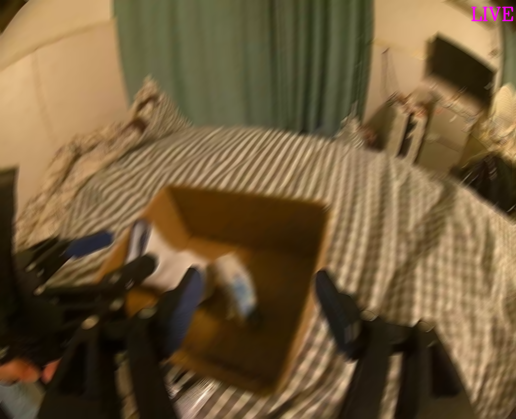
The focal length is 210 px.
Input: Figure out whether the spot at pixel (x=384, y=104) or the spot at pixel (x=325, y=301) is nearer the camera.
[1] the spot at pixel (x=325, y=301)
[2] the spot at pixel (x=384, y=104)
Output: 1
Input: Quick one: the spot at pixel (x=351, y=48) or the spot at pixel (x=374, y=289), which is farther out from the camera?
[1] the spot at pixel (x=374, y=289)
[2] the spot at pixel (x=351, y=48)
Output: 2
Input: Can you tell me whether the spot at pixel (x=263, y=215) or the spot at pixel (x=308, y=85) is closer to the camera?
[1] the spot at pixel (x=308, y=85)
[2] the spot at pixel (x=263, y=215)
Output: 2
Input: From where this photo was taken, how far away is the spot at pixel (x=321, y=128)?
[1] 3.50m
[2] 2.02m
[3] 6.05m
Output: 2
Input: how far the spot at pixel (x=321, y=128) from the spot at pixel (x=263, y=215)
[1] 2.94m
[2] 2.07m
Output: 2
